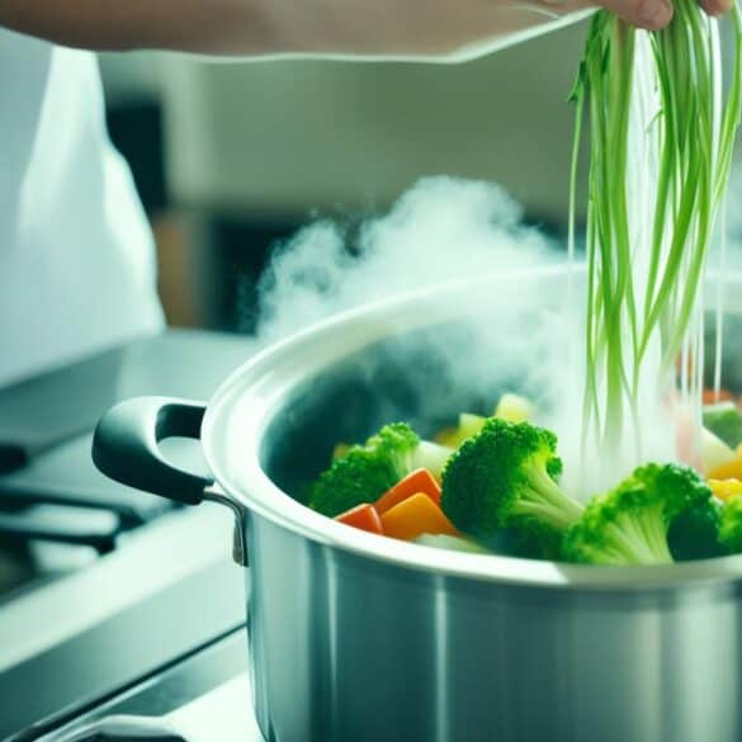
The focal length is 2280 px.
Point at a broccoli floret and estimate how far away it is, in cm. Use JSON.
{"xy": [636, 518], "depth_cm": 70.4}
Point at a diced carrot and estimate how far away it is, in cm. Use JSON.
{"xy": [416, 519], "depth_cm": 78.2}
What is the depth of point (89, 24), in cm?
90.6
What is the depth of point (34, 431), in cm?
98.5
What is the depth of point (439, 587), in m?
0.658
